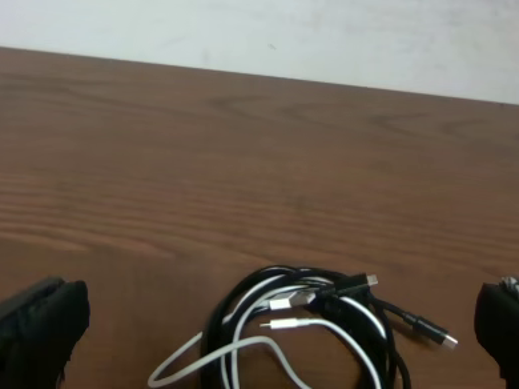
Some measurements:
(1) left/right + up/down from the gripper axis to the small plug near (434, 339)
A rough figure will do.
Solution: It's 10 cm to the right and 16 cm down.
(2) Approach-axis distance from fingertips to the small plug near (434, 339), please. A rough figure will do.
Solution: Around 12 cm forward.
